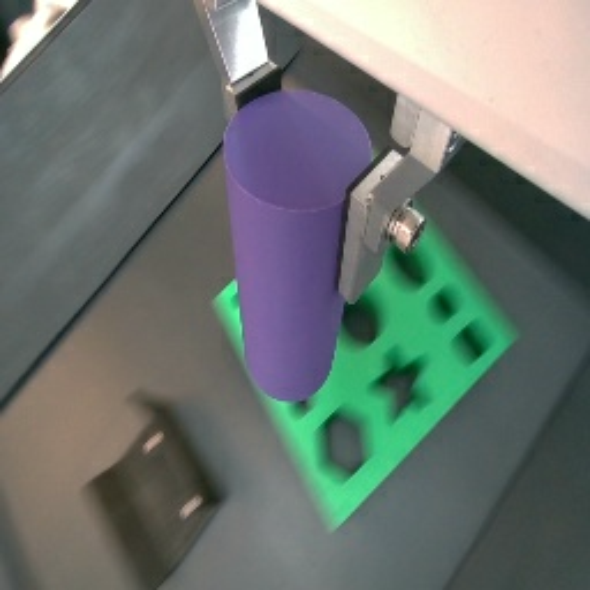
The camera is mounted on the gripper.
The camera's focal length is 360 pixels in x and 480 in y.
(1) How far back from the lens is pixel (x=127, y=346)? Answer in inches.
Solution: 19.0 inches
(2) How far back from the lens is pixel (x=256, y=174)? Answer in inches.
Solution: 4.4 inches
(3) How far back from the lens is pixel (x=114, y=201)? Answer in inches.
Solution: 19.5 inches
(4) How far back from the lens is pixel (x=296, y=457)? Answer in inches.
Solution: 16.3 inches
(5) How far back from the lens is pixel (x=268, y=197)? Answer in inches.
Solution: 4.2 inches
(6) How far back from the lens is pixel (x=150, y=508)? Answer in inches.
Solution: 16.4 inches
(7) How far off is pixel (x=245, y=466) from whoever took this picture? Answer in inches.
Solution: 16.5 inches
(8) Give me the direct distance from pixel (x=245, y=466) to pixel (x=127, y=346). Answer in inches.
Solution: 8.0 inches
